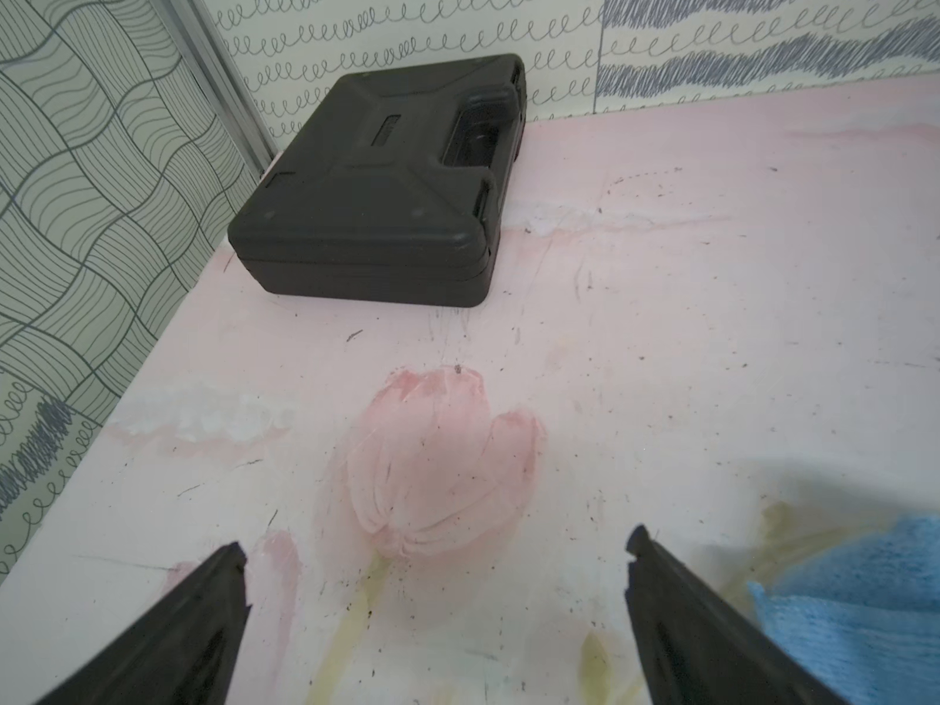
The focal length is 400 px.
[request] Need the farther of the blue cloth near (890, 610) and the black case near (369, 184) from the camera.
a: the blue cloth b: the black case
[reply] b
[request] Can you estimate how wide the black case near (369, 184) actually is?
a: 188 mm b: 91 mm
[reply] a
